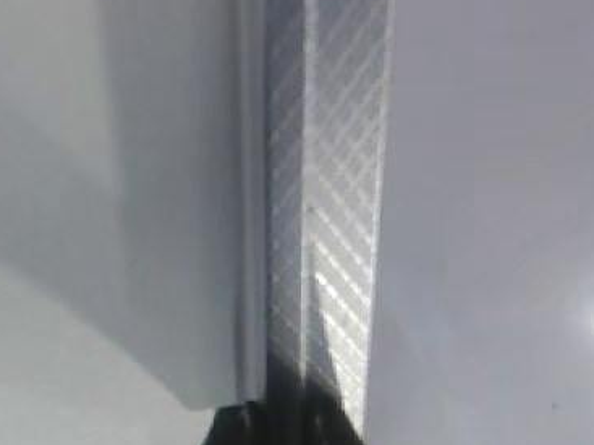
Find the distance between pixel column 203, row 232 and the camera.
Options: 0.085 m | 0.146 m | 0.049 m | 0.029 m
0.146 m

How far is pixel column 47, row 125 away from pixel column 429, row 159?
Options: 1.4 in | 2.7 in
2.7 in

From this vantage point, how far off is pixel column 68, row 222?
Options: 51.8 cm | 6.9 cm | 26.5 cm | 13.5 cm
13.5 cm

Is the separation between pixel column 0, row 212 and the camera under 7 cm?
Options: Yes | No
No

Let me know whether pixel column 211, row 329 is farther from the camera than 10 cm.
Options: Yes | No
Yes

